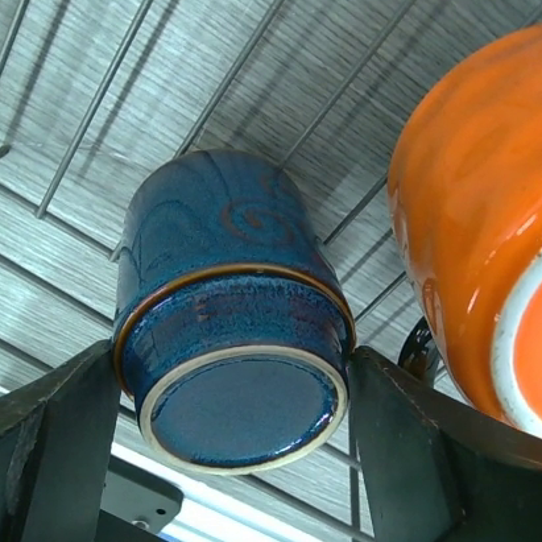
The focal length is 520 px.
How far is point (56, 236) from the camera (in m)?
0.219
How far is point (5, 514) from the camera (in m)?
0.078
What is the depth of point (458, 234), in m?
0.104
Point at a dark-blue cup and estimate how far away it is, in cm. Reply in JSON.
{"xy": [235, 326], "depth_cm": 11.9}
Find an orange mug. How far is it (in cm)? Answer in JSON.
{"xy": [528, 168], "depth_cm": 9.2}
